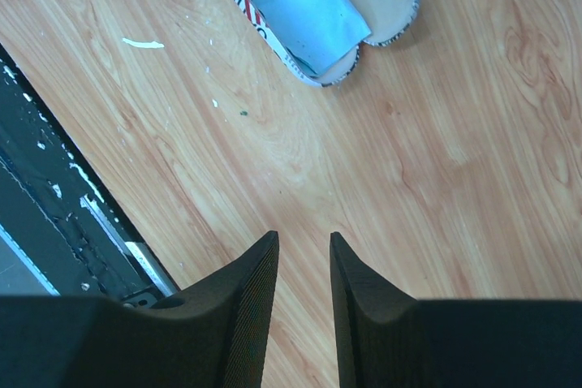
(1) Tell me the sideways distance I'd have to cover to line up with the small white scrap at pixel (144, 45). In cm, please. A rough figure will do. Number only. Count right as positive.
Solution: -13
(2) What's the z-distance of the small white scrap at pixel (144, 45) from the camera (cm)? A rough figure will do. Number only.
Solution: 28
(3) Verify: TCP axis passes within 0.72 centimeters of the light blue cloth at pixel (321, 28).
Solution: Nope.
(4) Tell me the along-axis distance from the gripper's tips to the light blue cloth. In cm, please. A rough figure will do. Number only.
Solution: 16
